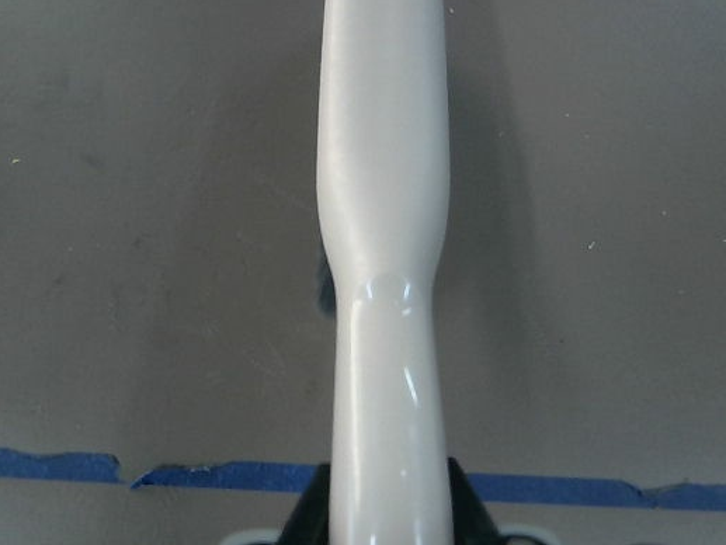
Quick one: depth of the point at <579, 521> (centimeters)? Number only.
24
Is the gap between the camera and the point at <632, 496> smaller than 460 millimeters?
Yes.
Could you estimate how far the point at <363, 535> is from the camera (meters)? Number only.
0.13
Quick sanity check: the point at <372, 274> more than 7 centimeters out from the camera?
Yes.
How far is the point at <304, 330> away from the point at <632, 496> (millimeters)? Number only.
136
